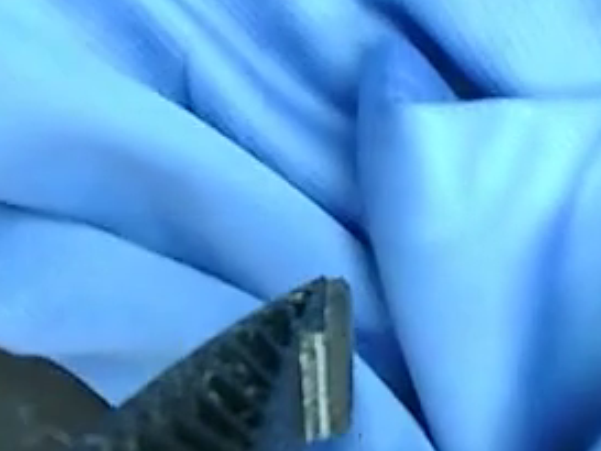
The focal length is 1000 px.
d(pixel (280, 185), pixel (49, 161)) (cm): 3.5
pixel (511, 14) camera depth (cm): 14.0
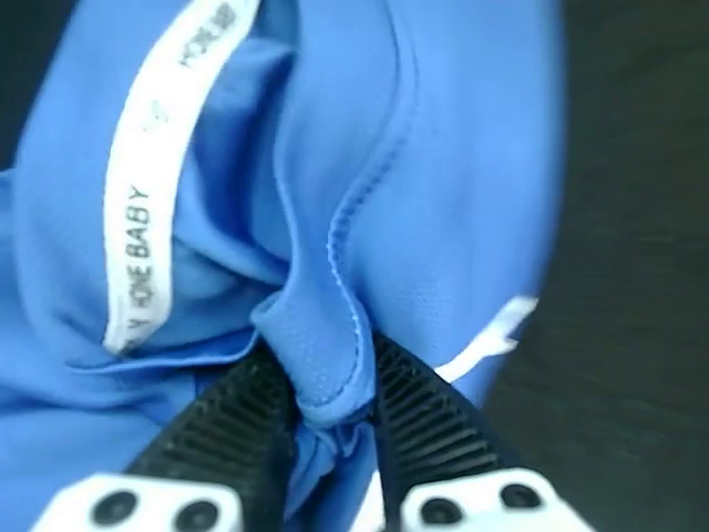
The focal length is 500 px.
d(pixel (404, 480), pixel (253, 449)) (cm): 2.7
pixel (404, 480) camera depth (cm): 8.3
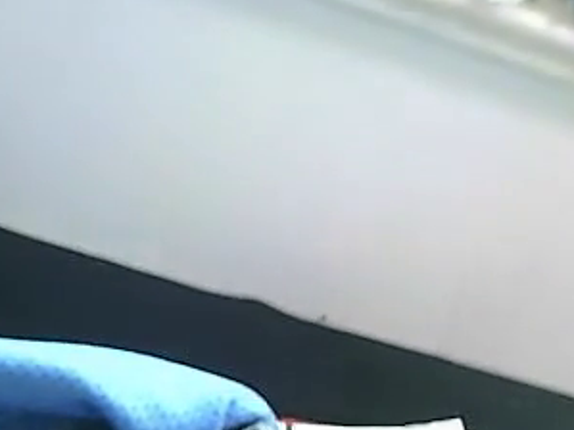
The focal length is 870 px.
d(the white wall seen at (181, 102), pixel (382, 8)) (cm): 13.3
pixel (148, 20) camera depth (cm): 50.9
